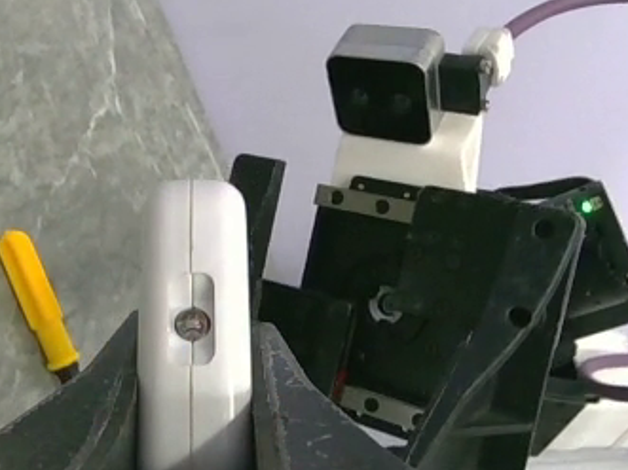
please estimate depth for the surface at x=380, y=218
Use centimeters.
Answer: I'd estimate 30.7 cm.
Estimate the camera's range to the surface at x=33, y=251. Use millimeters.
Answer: It's roughly 408 mm from the lens.
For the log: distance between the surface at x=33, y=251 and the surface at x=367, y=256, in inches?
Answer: My estimate is 8.1 in.
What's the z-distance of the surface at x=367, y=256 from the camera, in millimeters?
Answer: Around 308 mm.
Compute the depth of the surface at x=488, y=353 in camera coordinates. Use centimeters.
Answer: Depth: 23.8 cm.
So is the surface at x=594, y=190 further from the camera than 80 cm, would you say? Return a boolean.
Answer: false
